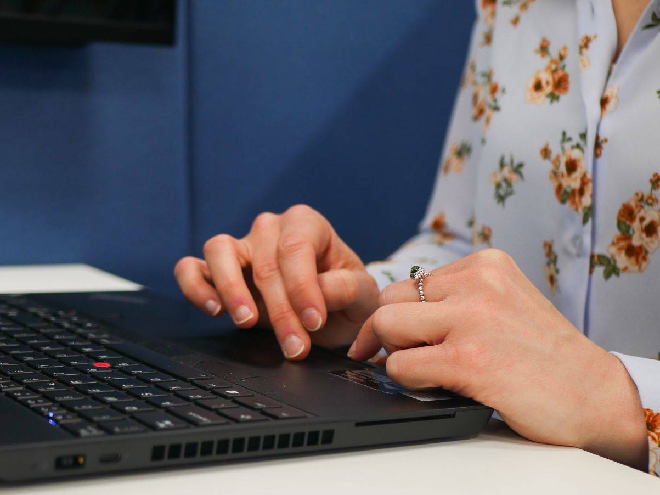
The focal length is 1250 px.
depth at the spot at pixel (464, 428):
25 inches
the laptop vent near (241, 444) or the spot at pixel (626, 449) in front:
the laptop vent near (241, 444)
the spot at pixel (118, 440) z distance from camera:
21 inches
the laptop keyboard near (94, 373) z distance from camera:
25 inches
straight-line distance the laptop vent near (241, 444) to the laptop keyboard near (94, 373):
4 inches
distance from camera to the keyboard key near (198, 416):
23 inches
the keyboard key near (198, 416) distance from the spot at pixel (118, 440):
2 inches
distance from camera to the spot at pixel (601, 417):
26 inches
